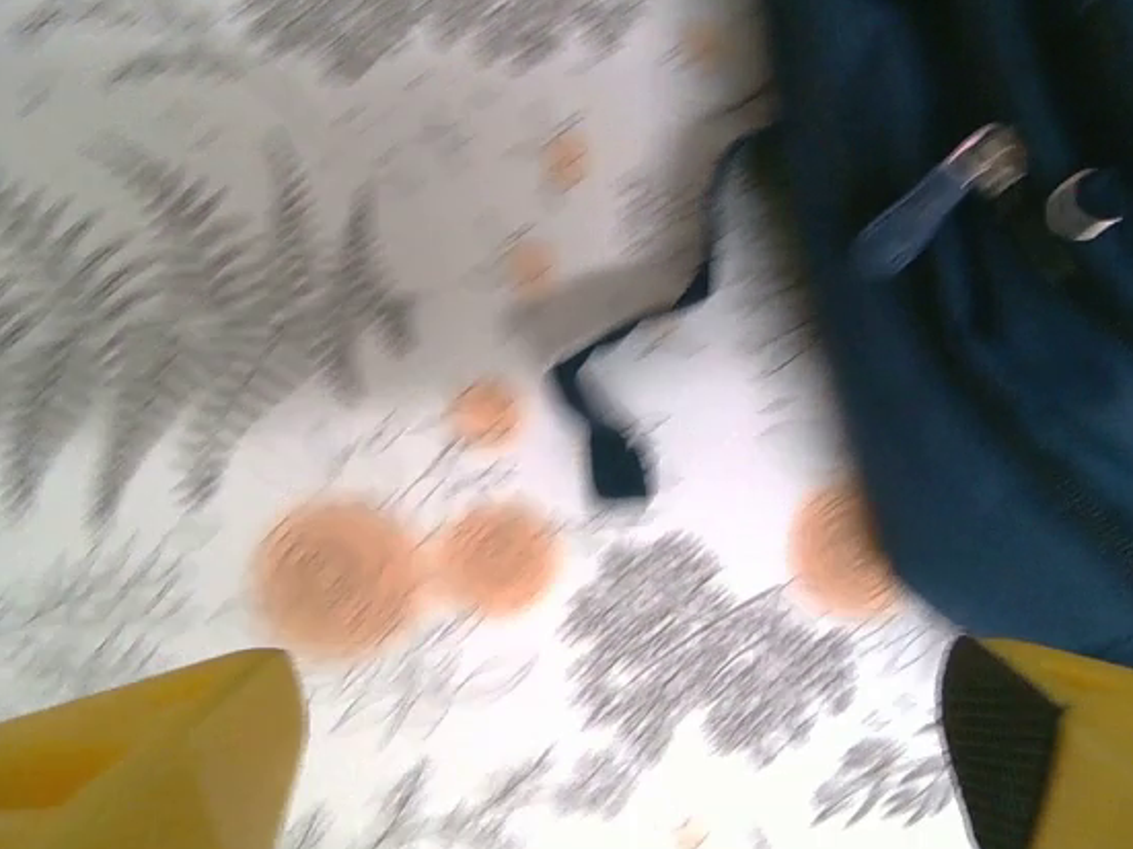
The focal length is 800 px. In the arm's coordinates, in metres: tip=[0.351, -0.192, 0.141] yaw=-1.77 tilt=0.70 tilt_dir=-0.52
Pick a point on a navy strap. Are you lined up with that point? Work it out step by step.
Navy strap: pixel (619, 477)
Spot straight below the gripper: (504, 613)
Error right in the image: about 0.032 m
Error up in the image: about 0.036 m
Image right, in the arm's axes = (cos(yaw), sin(yaw)) = (cos(-1.77), sin(-1.77)) = (-0.198, -0.980)
Image up, in the arm's axes = (-sin(yaw), cos(yaw)) = (0.980, -0.198)
Move = error right * image right + error up * image up = 0.032 * (-0.198, -0.980) + 0.036 * (0.980, -0.198) = (0.029, -0.038) m
Goal = tip + move = (0.351, -0.192) + (0.029, -0.038) = (0.380, -0.230) m
Length of the move = sqrt(0.029^2 + (-0.038)^2) = 0.048 m
Lined up (within 0.02 m)? 0.048 >= 0.02, so no
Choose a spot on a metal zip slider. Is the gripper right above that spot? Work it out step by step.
Metal zip slider: pixel (990, 161)
Spot straight below the gripper: (504, 613)
Error right in the image: about 0.102 m
Error up in the image: about 0.102 m
Image right, in the arm's axes = (cos(yaw), sin(yaw)) = (cos(-1.77), sin(-1.77)) = (-0.198, -0.980)
Image up, in the arm's axes = (-sin(yaw), cos(yaw)) = (0.980, -0.198)
Move = error right * image right + error up * image up = 0.102 * (-0.198, -0.980) + 0.102 * (0.980, -0.198) = (0.080, -0.120) m
Goal = tip + move = (0.351, -0.192) + (0.080, -0.120) = (0.431, -0.312) m
Length of the move = sqrt(0.080^2 + (-0.120)^2) = 0.144 m
Lined up (within 0.02 m)? 0.144 >= 0.02, so no
